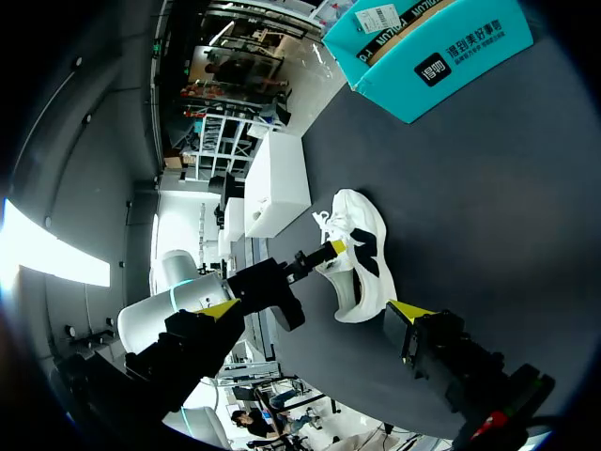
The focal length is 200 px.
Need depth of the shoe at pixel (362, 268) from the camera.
The shoe at pixel (362, 268) lies at roughly 33.9 cm from the camera.
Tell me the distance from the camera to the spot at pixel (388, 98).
The estimated depth of the spot at pixel (388, 98) from the camera is 26.3 cm.
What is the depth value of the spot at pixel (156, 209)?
The photo places the spot at pixel (156, 209) at a depth of 377.8 cm.
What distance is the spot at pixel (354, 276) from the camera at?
The spot at pixel (354, 276) has a depth from the camera of 40.7 cm.
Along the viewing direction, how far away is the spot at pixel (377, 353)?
The depth of the spot at pixel (377, 353) is 37.6 cm.
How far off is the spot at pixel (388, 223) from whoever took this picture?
Looking through the camera, the spot at pixel (388, 223) is about 38.3 cm away.
